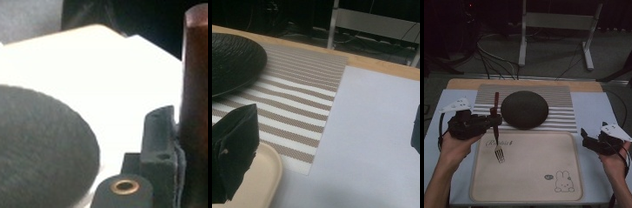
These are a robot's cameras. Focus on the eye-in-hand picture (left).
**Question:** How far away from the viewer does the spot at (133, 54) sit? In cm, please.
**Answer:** 63.3 cm

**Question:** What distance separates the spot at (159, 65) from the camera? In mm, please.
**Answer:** 624 mm

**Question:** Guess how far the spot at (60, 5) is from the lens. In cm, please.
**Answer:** 226.8 cm

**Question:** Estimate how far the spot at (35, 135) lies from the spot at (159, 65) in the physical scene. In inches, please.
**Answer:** 12.1 in

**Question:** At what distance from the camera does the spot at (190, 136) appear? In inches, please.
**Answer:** 3.2 in

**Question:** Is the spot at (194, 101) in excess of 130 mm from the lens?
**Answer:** no

